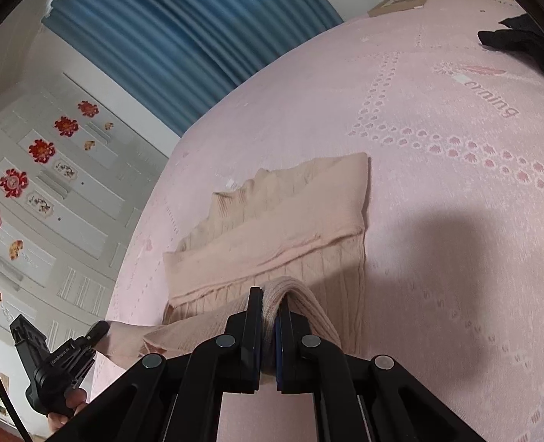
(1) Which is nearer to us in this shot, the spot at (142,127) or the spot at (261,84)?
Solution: spot at (261,84)
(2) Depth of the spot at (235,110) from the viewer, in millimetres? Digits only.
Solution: 980
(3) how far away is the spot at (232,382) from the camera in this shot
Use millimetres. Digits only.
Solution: 62
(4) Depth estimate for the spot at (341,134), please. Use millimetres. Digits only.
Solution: 389
